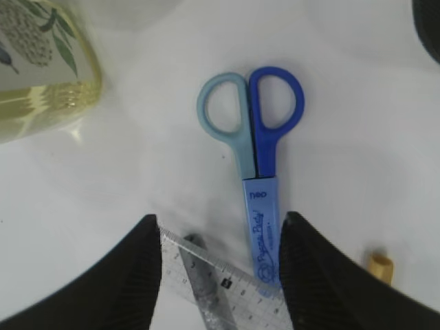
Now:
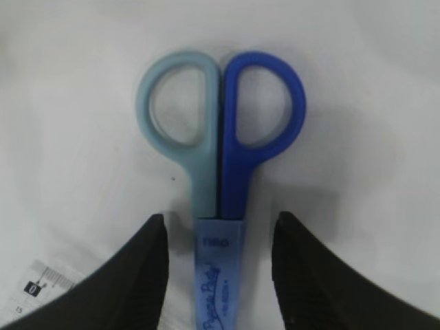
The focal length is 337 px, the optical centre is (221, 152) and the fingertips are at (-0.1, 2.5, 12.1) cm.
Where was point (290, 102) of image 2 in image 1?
[293, 95]
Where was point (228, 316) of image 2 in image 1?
[274, 249]
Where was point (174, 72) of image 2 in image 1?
[218, 87]
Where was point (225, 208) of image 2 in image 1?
[261, 170]
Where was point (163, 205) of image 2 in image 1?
[219, 176]
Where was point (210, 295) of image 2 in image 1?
[259, 234]
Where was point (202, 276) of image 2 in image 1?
[252, 220]
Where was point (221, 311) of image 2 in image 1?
[269, 246]
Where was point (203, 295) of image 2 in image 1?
[255, 235]
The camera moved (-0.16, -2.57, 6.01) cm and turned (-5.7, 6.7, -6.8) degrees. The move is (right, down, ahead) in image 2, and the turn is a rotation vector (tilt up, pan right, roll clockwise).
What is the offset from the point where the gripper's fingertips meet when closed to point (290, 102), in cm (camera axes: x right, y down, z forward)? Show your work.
Match in image 1: (293, 95)
Lens distortion: small
With the camera's turn undone = (293, 95) rotated by (5.7, -6.7, 6.8) degrees = (262, 68)
Disparity in y = 68 - 102 = -34 px
Pixels from centre = 68 - 152 = -84 px
Depth = (focal length · move down - pixels from centre · move ahead) / disparity = (337 · (-2.57) - (-84) · 6.01) / (-34) = (-866.09 - (-504.84)) / (-34) = -361.25 / (-34) = 10.6 cm
Right of the camera = (x - centre x) · depth / focal length = (290 - 221) · 10.6 / 337 = 2.2 cm
Down from the camera = (y - centre y) · depth / focal length = (102 - 152) · 10.6 / 337 = -1.6 cm
From the fingertips = (right, down, depth) - fingertips = (2.2, -1.6, 10.6) - (-0.1, 2.5, 12.1) = (2.3, -4.1, -1.5) cm
If I closed now, would that point be between the fingertips? no
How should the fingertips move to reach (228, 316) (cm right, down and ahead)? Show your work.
Match in image 1: (274, 249)
Lens distortion: small
With the camera's turn undone = (274, 249) rotated by (5.7, -6.7, 6.8) degrees = (224, 216)
Disparity in y = 216 - 316 = -100 px
Pixels from centre = 216 - 152 = 64 px
Depth = (focal length · move down - pixels from centre · move ahead) / disparity = (337 · (-2.57) - 64 · 6.01) / (-100) = (-866.09 - 384.64) / (-100) = -1250.73 / (-100) = 12.5 cm
Right of the camera = (x - centre x) · depth / focal length = (228 - 221) · 12.5 / 337 = 0.3 cm
Down from the camera = (y - centre y) · depth / focal length = (316 - 152) · 12.5 / 337 = 6.1 cm
From the fingertips = (right, down, depth) - fingertips = (0.3, 6.1, 12.5) - (-0.1, 2.5, 12.1) = (0.4, 3.6, 0.4) cm
If I closed now, would that point be between the fingertips? no
